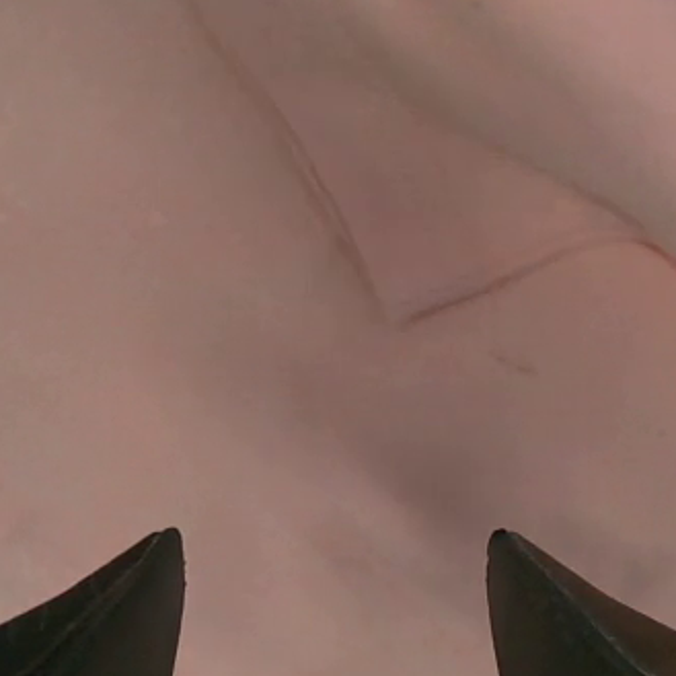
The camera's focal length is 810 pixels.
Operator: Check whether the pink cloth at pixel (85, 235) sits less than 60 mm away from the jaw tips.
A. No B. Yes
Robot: A.
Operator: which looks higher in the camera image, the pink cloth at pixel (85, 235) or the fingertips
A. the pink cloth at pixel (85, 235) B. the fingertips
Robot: A.
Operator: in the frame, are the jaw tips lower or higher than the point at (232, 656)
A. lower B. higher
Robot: B.
